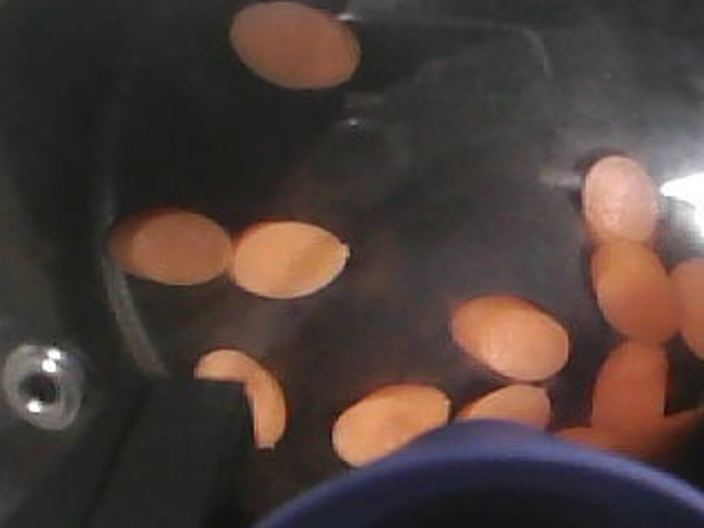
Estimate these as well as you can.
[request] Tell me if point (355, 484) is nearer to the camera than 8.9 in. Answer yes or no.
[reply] Yes
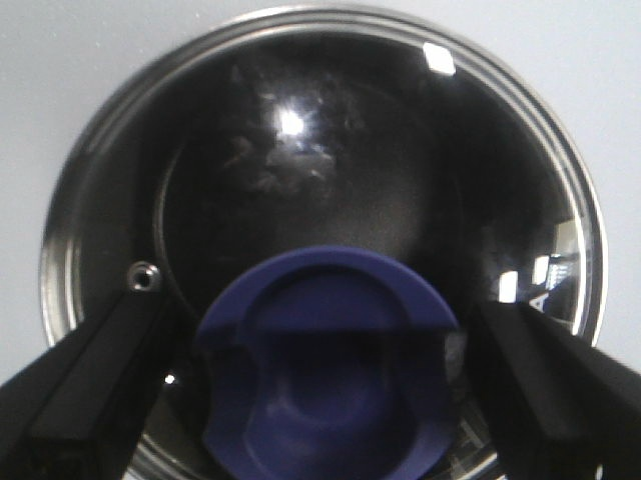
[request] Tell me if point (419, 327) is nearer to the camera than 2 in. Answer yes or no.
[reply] No
